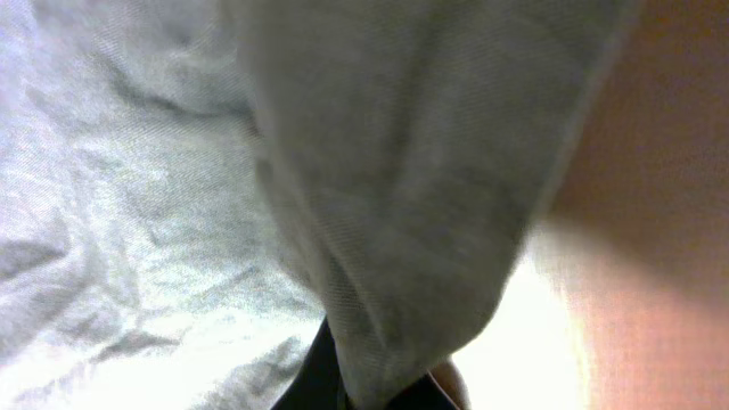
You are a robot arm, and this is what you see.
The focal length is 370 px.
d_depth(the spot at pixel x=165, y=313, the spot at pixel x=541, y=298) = 3.4 centimeters
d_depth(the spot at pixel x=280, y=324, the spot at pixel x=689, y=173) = 4.3 centimeters
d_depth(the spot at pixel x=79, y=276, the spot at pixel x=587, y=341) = 4.1 centimeters
